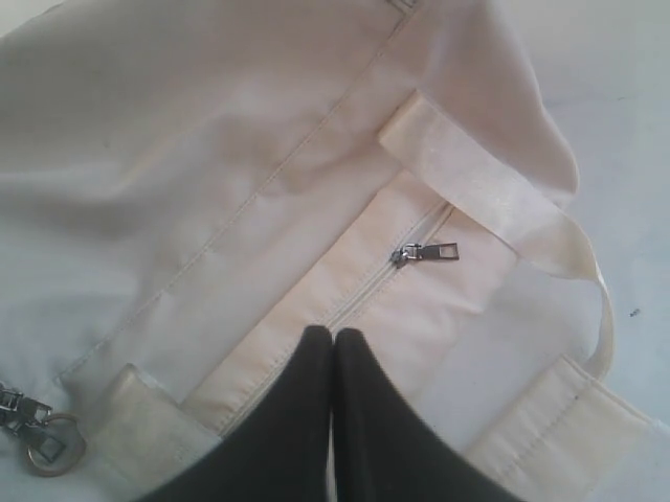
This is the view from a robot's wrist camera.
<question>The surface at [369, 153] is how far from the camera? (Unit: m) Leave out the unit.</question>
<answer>0.323</answer>
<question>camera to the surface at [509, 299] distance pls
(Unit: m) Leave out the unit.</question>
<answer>0.340</answer>
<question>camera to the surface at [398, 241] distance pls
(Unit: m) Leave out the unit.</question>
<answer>0.307</answer>
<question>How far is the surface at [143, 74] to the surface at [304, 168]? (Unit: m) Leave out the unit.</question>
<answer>0.109</answer>
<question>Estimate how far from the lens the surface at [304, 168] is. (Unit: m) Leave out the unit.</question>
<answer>0.328</answer>
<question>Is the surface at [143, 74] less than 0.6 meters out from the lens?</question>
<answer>yes</answer>
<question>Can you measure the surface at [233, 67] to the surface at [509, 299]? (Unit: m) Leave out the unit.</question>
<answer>0.228</answer>
